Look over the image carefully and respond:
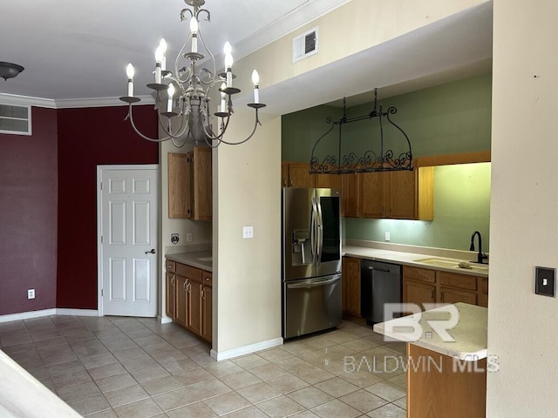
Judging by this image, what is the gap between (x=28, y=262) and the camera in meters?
5.12

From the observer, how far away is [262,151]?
405 cm

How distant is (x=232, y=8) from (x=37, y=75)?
271 cm

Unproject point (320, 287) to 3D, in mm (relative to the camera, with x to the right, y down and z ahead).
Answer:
(472, 899, 4465)

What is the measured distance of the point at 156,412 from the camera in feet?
9.30

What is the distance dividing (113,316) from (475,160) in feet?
15.7

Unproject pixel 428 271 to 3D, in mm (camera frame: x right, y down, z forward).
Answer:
(1550, 646, 4062)

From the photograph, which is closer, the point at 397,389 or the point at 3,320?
the point at 397,389

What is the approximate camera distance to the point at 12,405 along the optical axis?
50 centimetres

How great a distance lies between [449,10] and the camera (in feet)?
6.02

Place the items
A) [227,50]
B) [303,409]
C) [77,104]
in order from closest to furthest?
[227,50] < [303,409] < [77,104]

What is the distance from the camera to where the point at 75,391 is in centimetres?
316

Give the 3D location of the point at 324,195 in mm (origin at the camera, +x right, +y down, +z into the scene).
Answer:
(525, -155, 4492)

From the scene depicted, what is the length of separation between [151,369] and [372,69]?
3.14 meters

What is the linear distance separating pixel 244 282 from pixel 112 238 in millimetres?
2308

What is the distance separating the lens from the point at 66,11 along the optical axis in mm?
2699

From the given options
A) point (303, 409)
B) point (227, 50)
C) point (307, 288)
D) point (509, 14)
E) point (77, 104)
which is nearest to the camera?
point (509, 14)

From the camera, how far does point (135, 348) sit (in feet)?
13.4

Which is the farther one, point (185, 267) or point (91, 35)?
point (185, 267)

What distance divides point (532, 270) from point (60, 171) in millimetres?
5525

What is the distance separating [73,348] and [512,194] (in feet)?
13.9

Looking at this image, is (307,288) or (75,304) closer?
(307,288)

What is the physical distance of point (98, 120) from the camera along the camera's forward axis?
5250 mm
